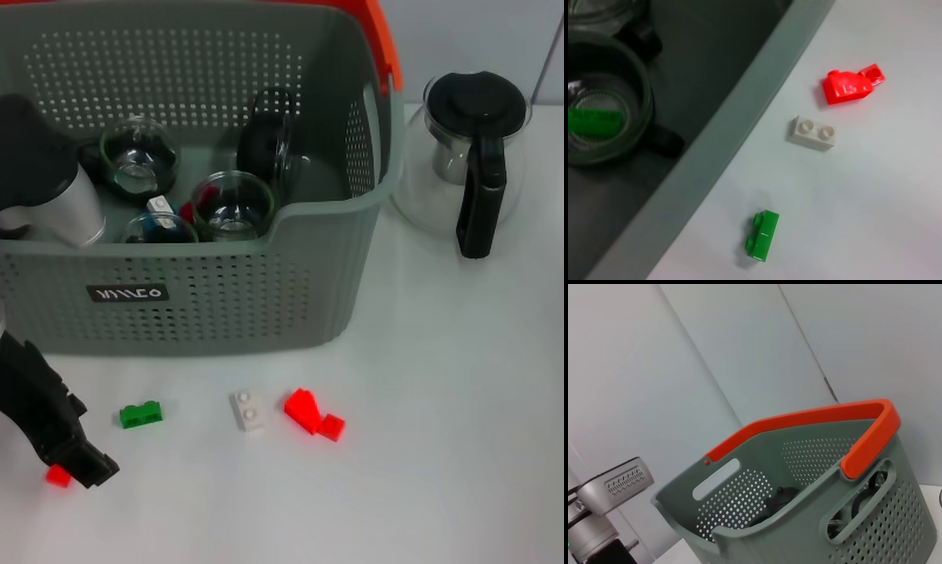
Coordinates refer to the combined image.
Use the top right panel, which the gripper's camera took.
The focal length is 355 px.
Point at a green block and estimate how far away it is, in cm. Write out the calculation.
Location: (762, 234)
Opposite edges: (754, 258), (768, 210)
Apparent span = sqrt((768 - 754)**2 + (258 - 210)**2) = 50 px
True span ~ 3.1 cm
Depth = focal length * true span / apparent span = 355 * 3.1 / 50 = 22.0 cm
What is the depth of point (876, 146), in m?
0.275
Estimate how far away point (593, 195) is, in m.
0.228
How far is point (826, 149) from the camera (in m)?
0.267
